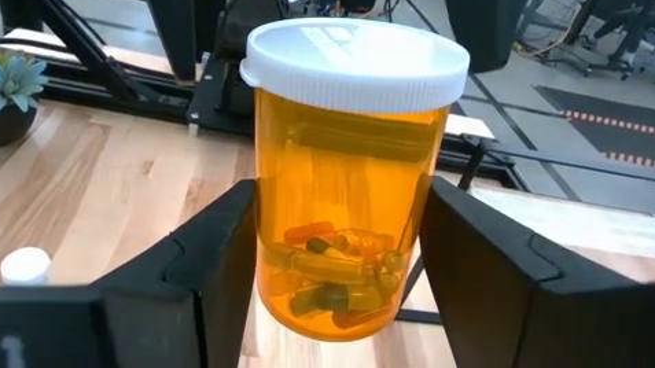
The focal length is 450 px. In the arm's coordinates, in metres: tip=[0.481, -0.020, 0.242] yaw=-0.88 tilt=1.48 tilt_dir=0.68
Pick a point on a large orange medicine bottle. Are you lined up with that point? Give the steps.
Large orange medicine bottle: pixel (357, 80)
Where the gripper would land, going straight down: (335, 198)
Gap right in the image ≈ -0.007 m (measured parallel to the ground, though from here the point appears right of the landing spot)
Gap up in the image ≈ -0.020 m (measured parallel to the ground, though from here the point appears above the landing spot)
Image right, in the arm's axes = (cos(yaw), sin(yaw)) = (cos(-0.88), sin(-0.88)) = (0.637, -0.771)
Image up, in the arm's axes = (-sin(yaw), cos(yaw)) = (0.771, 0.637)
Move = gap right × image right + gap up × image up = -0.007 × (0.637, -0.771) + (-0.020) × (0.771, 0.637) = (-0.020, -0.007) m
New position = tip + move = (0.481, -0.020) + (-0.020, -0.007) = (0.461, -0.027) m
Length of the move = √((-0.020)² + (-0.007)²) = 0.021 m
Lined up (within 0.02 m)? 0.021 ≥ 0.02, so no
